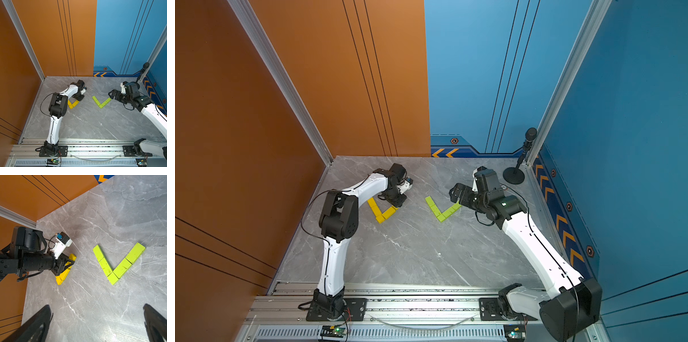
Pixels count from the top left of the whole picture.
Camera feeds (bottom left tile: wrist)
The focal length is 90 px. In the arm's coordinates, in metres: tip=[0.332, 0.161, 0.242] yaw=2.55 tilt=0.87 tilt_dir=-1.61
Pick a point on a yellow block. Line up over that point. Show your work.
Yellow block: pixel (73, 257)
Spot straight below the gripper: (138, 291)
Gap right in the picture ≈ -0.271 m
Gap up in the picture ≈ 0.129 m
Picture right, in the arm's axes = (cos(yaw), sin(yaw)) = (cos(2.55), sin(2.55)) = (-0.830, 0.558)
Picture up, in the arm's axes = (-sin(yaw), cos(yaw)) = (-0.558, -0.830)
Move = gap right × picture right + gap up × picture up = -0.271 × (-0.830, 0.558) + 0.129 × (-0.558, -0.830) = (0.153, -0.258) m
New position = tip + move = (0.332, 0.161) + (0.153, -0.258) = (0.485, -0.097) m
Distance to move = √(0.153² + (-0.258)²) = 0.300 m
Already lined up (within 0.02 m)? 0.300 ≥ 0.02, so no
